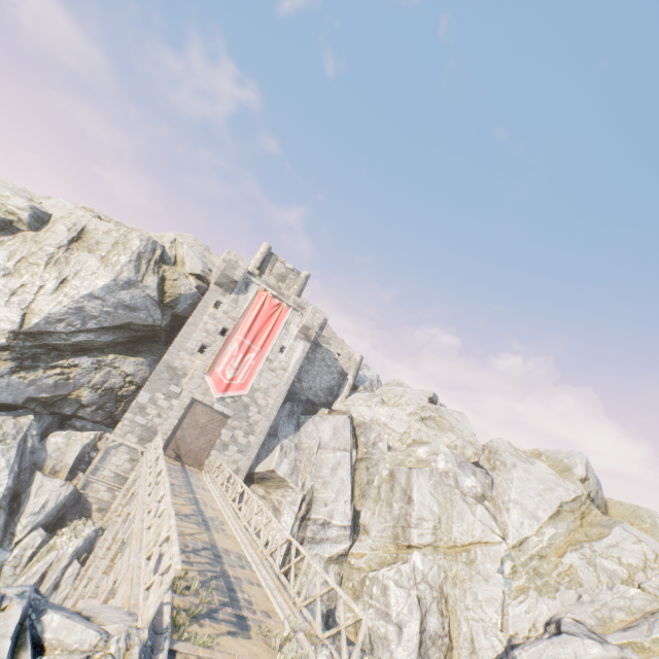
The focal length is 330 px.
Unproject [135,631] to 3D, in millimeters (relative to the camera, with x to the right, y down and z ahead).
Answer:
(-2982, 4643, 5062)

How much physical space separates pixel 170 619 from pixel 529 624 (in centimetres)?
1940

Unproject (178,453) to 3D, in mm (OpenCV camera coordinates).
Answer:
(-10115, 8320, 22094)

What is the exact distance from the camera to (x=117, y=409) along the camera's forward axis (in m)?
22.1

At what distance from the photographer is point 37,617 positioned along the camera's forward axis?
15.6ft

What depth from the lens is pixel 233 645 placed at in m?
6.31

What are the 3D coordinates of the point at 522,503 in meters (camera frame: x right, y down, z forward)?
(12.75, 11.46, 21.77)

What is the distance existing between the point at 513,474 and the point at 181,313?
27.0m

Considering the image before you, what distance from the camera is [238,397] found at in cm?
2425

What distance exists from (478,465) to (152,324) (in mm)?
27469

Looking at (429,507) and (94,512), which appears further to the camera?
(429,507)

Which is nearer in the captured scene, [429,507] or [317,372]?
[429,507]

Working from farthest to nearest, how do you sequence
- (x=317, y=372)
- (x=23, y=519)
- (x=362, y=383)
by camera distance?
(x=362, y=383) > (x=317, y=372) > (x=23, y=519)

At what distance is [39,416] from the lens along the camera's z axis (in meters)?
19.6

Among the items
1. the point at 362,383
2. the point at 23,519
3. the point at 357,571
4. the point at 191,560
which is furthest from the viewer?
the point at 362,383

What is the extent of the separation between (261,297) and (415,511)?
1900 centimetres

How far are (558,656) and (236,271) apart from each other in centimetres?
2737

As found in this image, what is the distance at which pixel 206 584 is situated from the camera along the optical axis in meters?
8.05

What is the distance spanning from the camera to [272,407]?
25.3m

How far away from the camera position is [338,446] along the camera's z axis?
26953mm

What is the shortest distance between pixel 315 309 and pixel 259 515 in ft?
52.1

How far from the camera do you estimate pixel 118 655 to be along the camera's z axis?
465cm

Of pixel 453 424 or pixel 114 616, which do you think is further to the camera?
pixel 453 424
